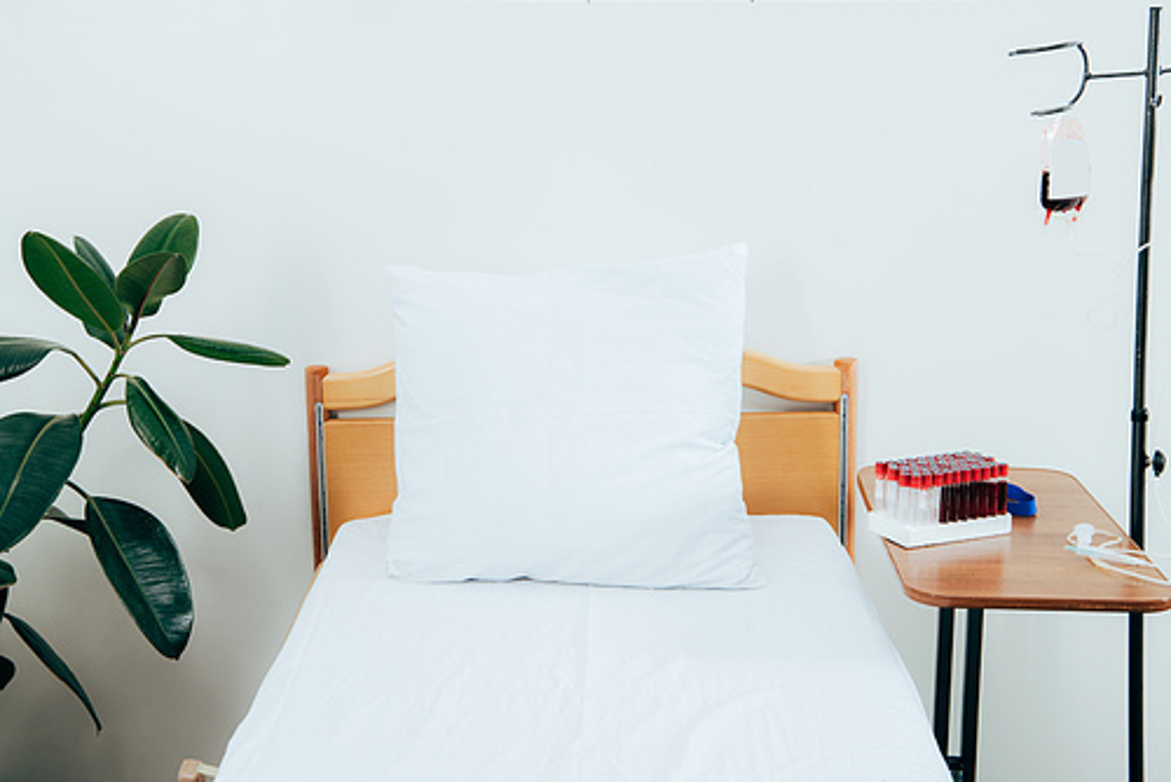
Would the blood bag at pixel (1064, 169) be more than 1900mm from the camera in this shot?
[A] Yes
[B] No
[A]

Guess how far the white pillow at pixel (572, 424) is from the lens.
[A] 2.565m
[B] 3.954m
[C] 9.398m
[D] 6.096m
[A]

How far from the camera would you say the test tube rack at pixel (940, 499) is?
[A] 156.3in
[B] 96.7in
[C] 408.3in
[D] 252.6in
[B]

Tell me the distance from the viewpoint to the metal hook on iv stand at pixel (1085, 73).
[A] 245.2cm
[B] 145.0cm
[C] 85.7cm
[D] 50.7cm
[A]

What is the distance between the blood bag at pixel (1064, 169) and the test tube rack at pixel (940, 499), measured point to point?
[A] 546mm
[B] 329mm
[A]

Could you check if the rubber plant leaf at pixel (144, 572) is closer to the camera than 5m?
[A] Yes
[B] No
[A]

